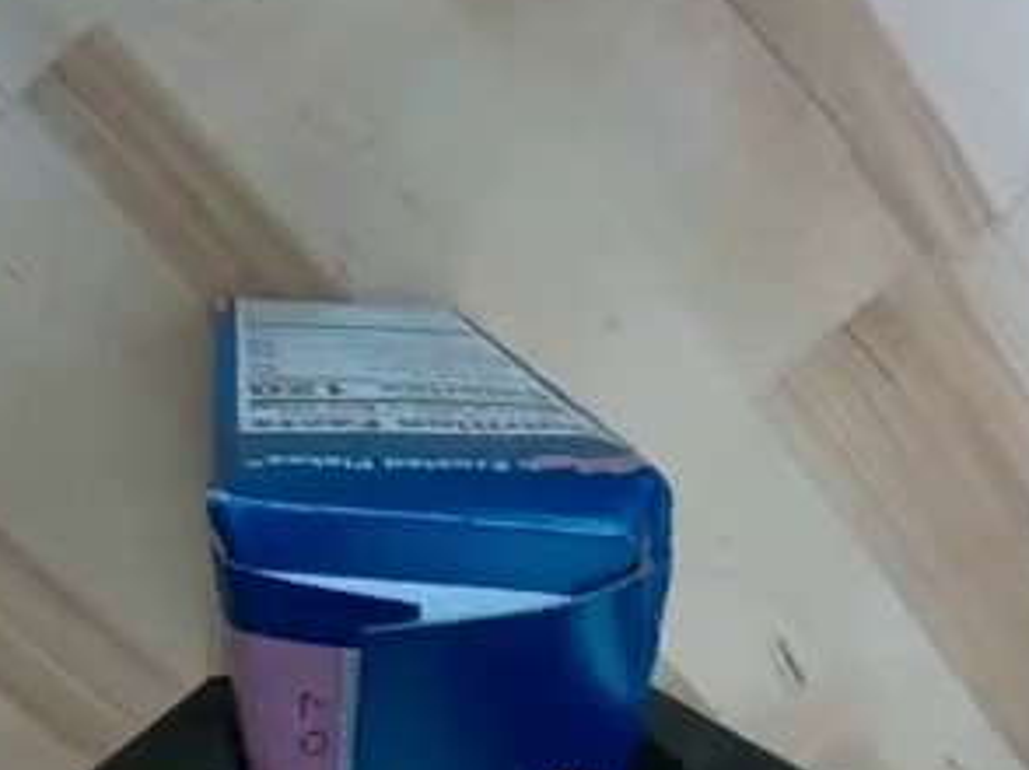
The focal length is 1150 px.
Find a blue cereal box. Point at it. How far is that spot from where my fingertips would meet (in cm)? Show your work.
Where the fingertips would meet: at (456, 738), depth ≈ 10.9 cm
Blue cereal box: at (442, 519), depth ≈ 8.5 cm
Ahead = object depth − fingertip depth = 8.5 − 10.9 = -2.4 cm
Right of the fingertips ≈ -0.3 cm
Down from the fingertips ≈ -2.0 cm
Total distance = √(ahead² + right² + down²) = √((-2.4)² + (-0.3)² + (-2.0)²) = 3.1 cm
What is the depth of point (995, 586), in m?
0.230
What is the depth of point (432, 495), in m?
0.087
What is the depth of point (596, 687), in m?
0.087
